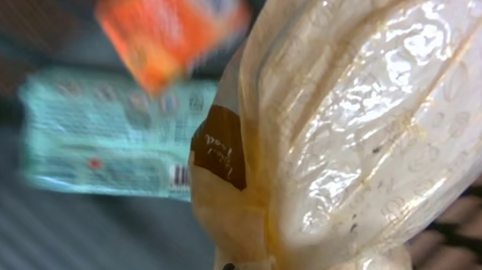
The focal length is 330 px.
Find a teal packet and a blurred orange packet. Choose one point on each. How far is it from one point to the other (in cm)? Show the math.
Teal packet: at (110, 136), depth ≈ 19.4 cm
Blurred orange packet: at (170, 25), depth ≈ 18.7 cm
Difference across the image ≈ 7.3 cm
Depth difference = 19.4 − 18.7 = 0.7 cm
Straight-line distance = √(difference across the image² + depth difference²) = √(7.3² + 0.7²) = 7.3 cm
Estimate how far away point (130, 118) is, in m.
0.20
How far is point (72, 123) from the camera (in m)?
0.19
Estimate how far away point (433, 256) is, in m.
0.18
